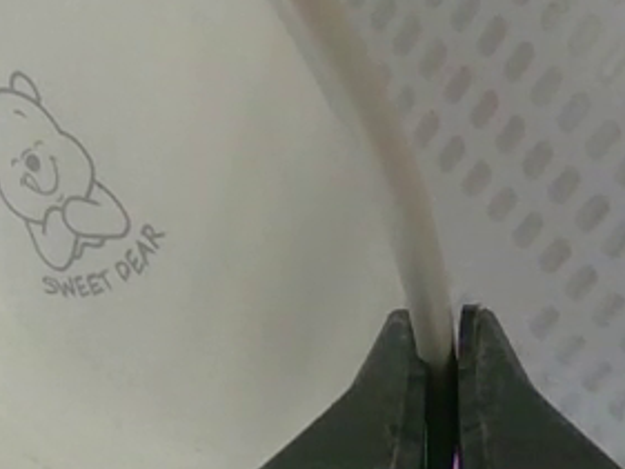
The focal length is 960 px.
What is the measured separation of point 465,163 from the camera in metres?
0.251

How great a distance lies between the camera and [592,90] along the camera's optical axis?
0.732 ft

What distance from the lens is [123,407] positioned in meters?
0.199

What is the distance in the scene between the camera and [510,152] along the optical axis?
0.242 metres

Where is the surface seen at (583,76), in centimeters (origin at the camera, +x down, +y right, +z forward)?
(-3.8, 6.5, 22.3)

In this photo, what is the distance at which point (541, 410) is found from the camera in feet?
0.326

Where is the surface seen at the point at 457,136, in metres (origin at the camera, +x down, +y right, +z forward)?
(-0.026, 0.039, 0.251)

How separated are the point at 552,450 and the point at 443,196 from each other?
173 mm

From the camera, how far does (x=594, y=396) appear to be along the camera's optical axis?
0.792 ft

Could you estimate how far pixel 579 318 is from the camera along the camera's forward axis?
240 millimetres

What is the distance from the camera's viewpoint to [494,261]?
0.252 metres

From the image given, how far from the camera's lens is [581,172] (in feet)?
0.754

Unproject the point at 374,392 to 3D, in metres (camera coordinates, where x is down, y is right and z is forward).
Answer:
(0.017, 0.007, 0.107)
